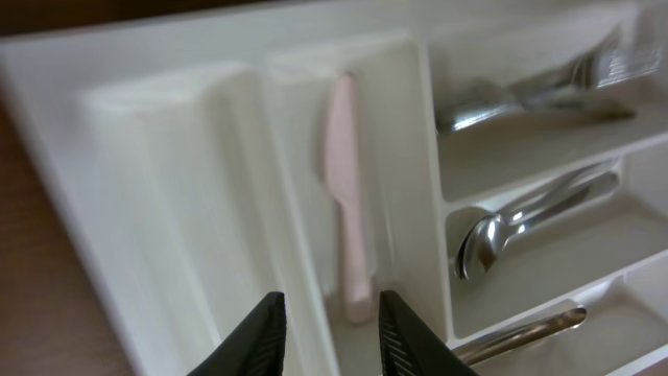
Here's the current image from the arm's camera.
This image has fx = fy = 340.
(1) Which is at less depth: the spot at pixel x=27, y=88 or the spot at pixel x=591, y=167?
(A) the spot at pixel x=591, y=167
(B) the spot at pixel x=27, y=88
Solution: (B)
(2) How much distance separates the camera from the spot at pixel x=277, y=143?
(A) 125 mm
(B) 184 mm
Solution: (B)
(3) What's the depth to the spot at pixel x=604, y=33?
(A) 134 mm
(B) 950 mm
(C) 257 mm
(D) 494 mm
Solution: (C)
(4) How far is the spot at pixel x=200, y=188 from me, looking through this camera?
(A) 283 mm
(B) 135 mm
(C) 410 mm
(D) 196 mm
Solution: (D)
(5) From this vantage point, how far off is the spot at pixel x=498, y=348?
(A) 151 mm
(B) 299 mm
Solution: (B)
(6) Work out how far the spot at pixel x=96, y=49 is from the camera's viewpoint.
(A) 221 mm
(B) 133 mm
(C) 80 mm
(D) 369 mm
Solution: (B)
